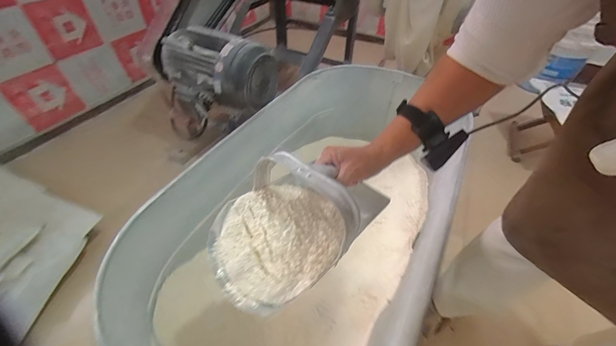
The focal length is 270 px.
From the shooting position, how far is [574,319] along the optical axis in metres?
0.679

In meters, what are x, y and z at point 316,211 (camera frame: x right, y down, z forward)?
(0.013, 0.061, 0.438)

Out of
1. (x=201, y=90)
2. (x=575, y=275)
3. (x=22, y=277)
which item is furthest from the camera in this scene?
(x=201, y=90)

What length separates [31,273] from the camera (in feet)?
2.542

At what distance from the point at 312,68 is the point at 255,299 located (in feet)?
3.317

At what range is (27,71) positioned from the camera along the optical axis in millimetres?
1334

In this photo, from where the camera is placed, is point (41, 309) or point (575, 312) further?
point (41, 309)

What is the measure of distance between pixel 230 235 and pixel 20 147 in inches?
63.48

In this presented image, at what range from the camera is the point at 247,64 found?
3.044ft

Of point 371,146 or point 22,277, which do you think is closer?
point 371,146

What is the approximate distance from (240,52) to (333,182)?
769 mm

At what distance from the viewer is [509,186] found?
4.074 ft

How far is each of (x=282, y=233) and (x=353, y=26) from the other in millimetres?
1392

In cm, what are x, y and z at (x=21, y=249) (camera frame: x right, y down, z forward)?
(-79.9, 21.5, 76.4)

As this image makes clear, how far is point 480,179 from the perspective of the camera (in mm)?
1355

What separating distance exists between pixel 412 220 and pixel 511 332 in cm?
36.5

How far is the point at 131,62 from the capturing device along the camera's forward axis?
1578 millimetres

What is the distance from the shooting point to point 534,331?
705 millimetres

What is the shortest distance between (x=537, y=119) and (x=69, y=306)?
206.3 centimetres

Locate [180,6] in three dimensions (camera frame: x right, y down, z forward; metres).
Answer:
(-0.526, -0.686, 1.129)

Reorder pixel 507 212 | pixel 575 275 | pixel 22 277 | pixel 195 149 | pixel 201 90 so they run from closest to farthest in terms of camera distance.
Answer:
pixel 575 275
pixel 507 212
pixel 22 277
pixel 201 90
pixel 195 149

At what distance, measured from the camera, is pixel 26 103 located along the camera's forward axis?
1.244 meters

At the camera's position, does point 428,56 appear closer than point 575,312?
No
